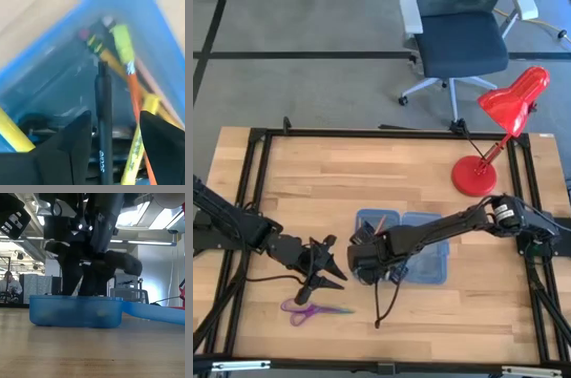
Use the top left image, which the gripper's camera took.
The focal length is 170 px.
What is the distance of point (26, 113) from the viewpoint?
12.0 cm

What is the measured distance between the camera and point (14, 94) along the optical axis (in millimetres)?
114

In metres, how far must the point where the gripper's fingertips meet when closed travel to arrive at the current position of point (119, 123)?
0.035

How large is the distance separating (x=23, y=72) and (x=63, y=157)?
0.233ft

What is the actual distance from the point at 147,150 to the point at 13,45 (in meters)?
0.102

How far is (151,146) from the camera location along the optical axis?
87mm

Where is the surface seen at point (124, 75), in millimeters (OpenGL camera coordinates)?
(25, 13, -129)

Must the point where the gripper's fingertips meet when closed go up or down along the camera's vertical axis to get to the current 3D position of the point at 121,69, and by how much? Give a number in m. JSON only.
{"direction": "up", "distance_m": 0.036}

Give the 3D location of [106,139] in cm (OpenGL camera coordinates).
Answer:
(1.0, -3.4, -11.9)

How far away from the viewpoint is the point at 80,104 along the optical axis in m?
0.130

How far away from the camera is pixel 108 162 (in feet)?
0.399

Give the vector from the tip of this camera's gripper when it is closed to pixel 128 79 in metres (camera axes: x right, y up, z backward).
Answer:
(0.014, 0.028, -0.015)

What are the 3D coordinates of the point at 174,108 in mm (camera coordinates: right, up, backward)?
(78, -15, -156)

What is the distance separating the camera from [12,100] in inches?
4.52

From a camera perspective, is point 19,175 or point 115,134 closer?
point 19,175

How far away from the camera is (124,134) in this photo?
141 millimetres

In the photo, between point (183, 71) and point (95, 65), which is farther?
point (183, 71)

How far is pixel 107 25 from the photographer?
0.119 meters

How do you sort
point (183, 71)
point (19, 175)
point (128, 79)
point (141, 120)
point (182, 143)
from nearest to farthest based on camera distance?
point (19, 175)
point (182, 143)
point (141, 120)
point (128, 79)
point (183, 71)

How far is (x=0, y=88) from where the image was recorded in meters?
0.110

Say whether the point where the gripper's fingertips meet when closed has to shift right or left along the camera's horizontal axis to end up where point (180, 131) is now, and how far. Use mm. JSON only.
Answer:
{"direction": "right", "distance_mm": 27}

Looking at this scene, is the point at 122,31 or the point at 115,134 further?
the point at 115,134

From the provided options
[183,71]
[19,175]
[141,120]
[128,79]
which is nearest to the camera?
[19,175]

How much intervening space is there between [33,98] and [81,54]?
1.82 inches

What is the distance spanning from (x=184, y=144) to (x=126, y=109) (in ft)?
0.253

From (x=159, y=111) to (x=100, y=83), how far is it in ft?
0.191

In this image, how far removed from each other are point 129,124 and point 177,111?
0.172 feet
